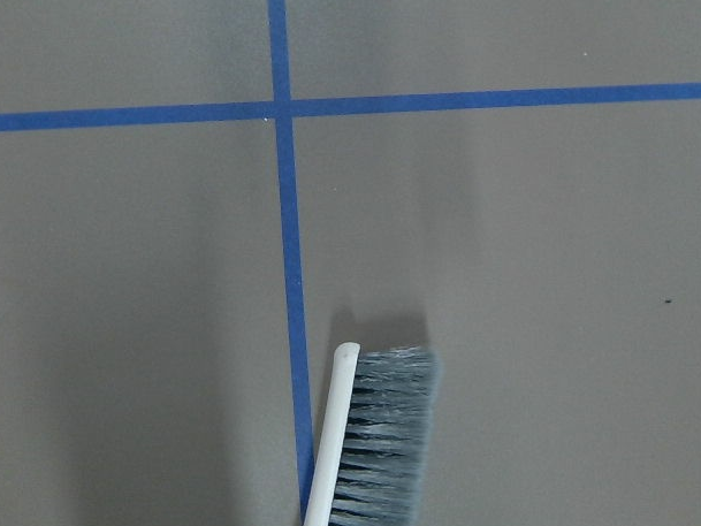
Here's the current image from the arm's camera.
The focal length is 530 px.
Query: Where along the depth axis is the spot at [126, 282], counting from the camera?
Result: 30.5 centimetres
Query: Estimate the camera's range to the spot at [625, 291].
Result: 32.5 centimetres
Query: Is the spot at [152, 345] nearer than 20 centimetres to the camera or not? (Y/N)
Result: N
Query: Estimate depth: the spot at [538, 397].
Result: 32.1 centimetres
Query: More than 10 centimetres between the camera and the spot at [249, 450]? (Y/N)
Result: Y
